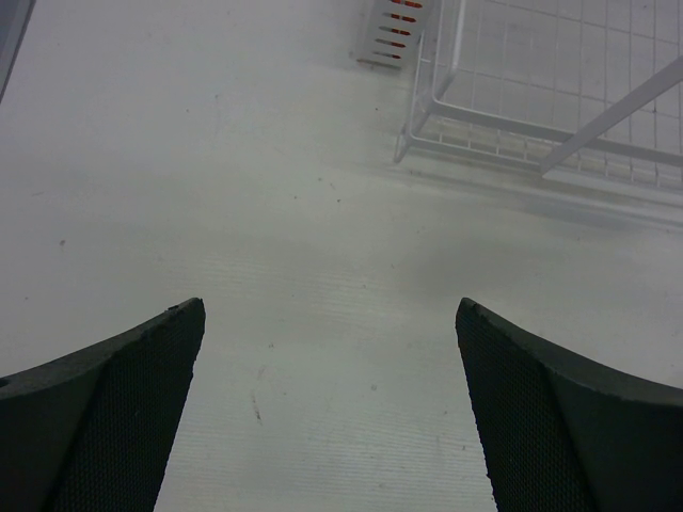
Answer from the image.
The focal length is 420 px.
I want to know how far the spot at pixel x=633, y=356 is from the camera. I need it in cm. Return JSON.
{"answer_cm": 38}

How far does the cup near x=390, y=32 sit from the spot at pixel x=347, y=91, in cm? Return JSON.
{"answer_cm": 7}

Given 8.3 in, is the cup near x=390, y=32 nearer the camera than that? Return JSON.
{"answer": false}

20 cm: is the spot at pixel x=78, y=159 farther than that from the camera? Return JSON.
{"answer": true}

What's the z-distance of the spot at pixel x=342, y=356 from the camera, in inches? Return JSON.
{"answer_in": 14}

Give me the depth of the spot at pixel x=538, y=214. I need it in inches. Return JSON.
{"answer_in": 16}

